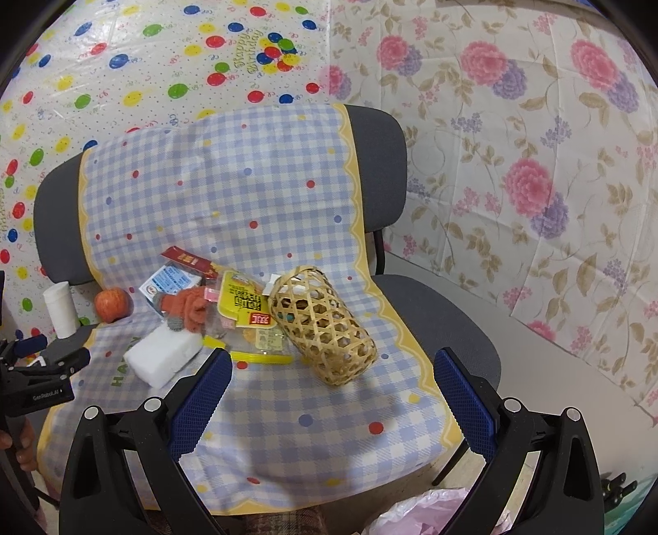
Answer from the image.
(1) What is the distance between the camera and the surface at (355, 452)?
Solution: 8.2 in.
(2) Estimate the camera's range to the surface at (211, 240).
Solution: 16.8 in.
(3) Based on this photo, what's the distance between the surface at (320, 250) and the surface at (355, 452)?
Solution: 14.5 in.
